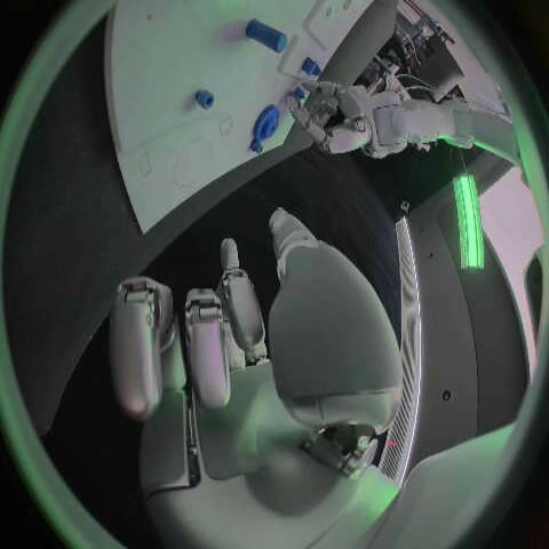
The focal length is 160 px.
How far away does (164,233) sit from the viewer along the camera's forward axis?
0.753 feet

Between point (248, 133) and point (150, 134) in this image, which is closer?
point (150, 134)

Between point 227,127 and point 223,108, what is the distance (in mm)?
32

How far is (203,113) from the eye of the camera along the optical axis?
12.7 centimetres

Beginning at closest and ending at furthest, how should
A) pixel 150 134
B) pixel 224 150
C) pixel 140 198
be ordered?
pixel 150 134 < pixel 140 198 < pixel 224 150

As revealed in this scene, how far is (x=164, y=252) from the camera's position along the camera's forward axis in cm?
25.5

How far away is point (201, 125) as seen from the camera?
13.8 cm

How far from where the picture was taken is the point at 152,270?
0.784 ft

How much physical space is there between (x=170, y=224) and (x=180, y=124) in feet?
0.52

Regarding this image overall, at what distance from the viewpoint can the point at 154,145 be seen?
0.11m

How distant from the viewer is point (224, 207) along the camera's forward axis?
356 mm

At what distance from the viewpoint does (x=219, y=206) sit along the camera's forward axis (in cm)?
34.4

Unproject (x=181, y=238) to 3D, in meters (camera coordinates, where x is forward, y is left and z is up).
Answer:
(0.279, 0.181, 0.057)

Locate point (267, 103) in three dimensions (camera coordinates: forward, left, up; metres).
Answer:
(0.195, 0.006, 0.225)

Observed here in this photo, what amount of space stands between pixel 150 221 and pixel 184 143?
0.310ft

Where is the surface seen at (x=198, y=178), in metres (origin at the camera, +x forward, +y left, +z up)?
(0.205, 0.111, 0.116)

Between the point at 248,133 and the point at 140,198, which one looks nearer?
the point at 140,198

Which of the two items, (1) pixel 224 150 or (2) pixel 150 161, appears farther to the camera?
(1) pixel 224 150

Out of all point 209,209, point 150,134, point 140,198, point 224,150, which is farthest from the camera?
point 209,209

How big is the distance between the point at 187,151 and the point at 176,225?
13.5cm

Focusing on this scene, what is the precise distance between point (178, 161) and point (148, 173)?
4.2 cm

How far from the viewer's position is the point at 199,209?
288mm
